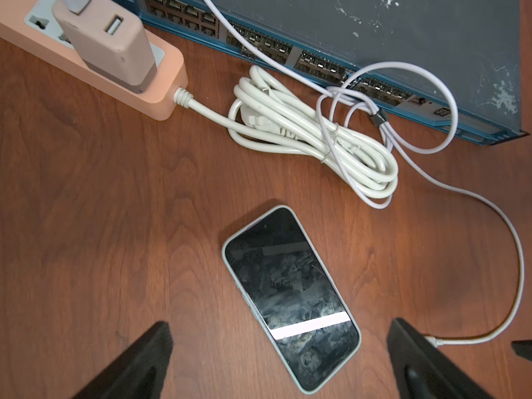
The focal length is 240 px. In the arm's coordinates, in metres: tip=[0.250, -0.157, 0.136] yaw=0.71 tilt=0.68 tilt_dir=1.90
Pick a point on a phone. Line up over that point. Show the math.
Phone: at (284, 280)
Where the gripper would land: (244, 273)
Error right in the image ≈ 0.035 m
Error up in the image ≈ -0.008 m
Image right, in the arm's axes = (cos(yaw), sin(yaw)) = (cos(0.71), sin(0.71)) = (0.758, 0.652)
Image up, in the arm's axes = (-sin(yaw), cos(yaw)) = (-0.652, 0.758)
Move = error right * image right + error up * image up = 0.035 * (0.758, 0.652) + (-0.008) * (-0.652, 0.758) = (0.032, 0.017) m
Target = tip + move = (0.250, -0.157) + (0.032, 0.017) = (0.282, -0.140) m
Length of the move = sqrt(0.032^2 + 0.017^2) = 0.036 m
Lined up to begin with (within 0.02 m)? 0.036 >= 0.02, so no
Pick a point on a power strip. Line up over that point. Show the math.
Power strip: at (5, 1)
Where the gripper would land: (244, 273)
Error right in the image ≈ -0.166 m
Error up in the image ≈ 0.175 m
Image right, in the arm's axes = (cos(yaw), sin(yaw)) = (cos(0.71), sin(0.71)) = (0.758, 0.652)
Image up, in the arm's axes = (-sin(yaw), cos(yaw)) = (-0.652, 0.758)
Move = error right * image right + error up * image up = -0.166 * (0.758, 0.652) + 0.175 * (-0.652, 0.758) = (-0.240, 0.024) m
Target = tip + move = (0.250, -0.157) + (-0.240, 0.024) = (0.010, -0.133) m
Length of the move = sqrt((-0.240)^2 + 0.024^2) = 0.241 m
Lined up to begin with (within 0.02 m)? 0.241 >= 0.02, so no
